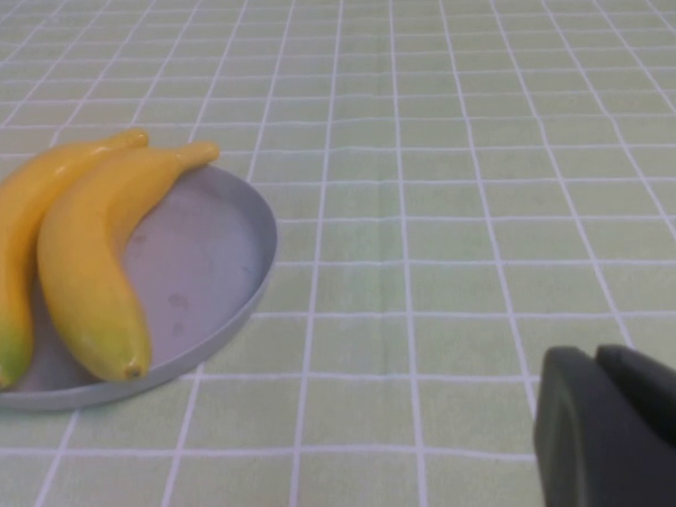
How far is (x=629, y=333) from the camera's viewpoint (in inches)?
13.02

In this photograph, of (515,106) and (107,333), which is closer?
(107,333)

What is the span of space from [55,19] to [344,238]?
0.507 meters

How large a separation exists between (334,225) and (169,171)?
0.104 m

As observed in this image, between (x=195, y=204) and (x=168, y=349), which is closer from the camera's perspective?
(x=168, y=349)

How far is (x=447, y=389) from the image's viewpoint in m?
0.303

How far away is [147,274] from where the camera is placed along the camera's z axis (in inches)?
14.42

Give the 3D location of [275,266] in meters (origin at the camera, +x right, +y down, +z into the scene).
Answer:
(-0.035, 0.008, 0.374)

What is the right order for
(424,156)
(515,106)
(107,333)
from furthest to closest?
(515,106) → (424,156) → (107,333)

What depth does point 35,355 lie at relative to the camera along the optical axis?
0.315 meters

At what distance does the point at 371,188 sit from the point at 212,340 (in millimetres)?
170

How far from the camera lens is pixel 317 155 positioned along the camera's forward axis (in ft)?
1.563

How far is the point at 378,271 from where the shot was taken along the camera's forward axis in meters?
0.369

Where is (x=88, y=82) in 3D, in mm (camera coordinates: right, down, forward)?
(-217, -148, 592)

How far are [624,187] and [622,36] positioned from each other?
27.1 cm

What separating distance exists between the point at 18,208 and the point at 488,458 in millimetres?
260

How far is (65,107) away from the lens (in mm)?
553

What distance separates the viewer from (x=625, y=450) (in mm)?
84

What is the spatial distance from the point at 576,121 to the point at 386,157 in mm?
149

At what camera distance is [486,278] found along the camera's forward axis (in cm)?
36.4

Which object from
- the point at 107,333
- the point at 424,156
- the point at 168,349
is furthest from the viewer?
the point at 424,156

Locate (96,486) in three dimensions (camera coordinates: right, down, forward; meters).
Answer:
(-0.095, 0.092, 0.266)

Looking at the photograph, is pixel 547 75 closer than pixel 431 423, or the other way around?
pixel 431 423
